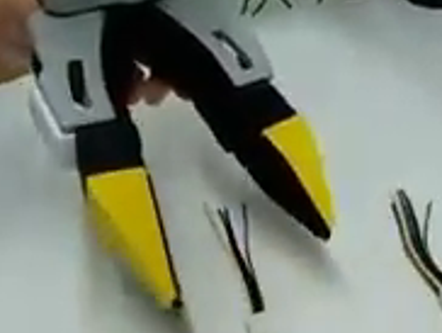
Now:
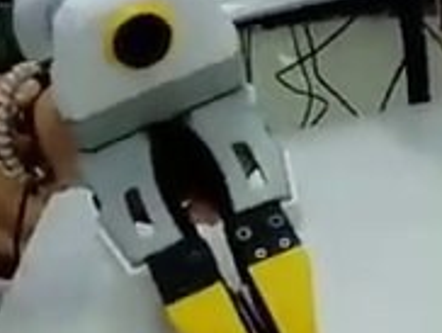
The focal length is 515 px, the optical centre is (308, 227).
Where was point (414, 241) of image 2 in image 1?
[347, 122]
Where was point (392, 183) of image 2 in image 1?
[327, 69]
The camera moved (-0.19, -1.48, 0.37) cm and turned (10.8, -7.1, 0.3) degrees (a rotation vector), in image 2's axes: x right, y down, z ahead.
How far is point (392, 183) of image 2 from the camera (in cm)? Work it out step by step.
Match in image 1: (327, 69)
Lens distortion: too large to triangulate
Depth: about 39.8 cm
